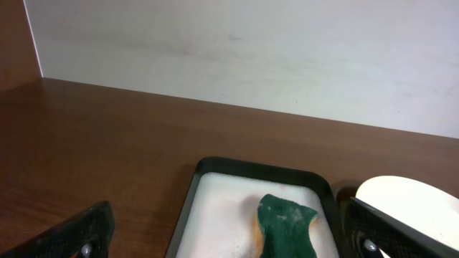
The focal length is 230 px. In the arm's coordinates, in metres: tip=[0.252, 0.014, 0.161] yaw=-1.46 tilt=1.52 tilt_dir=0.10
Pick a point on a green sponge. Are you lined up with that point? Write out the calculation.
Green sponge: at (284, 218)
Going straight down, the gripper lands: below the picture
Gap right in the picture ≈ 0.080 m
Gap up in the picture ≈ 0.116 m
Picture right, in the arm's axes = (cos(yaw), sin(yaw)) = (cos(-1.46), sin(-1.46)) = (0.111, -0.994)
Picture up, in the arm's axes = (-sin(yaw), cos(yaw)) = (0.994, 0.111)
Move = gap right × picture right + gap up × picture up = 0.080 × (0.111, -0.994) + 0.116 × (0.994, 0.111) = (0.124, -0.067) m
New position = tip + move = (0.252, 0.014) + (0.124, -0.067) = (0.376, -0.053) m
Length of the move = √(0.124² + (-0.067)²) = 0.141 m
Lined up (within 0.02 m)? 0.141 ≥ 0.02, so no
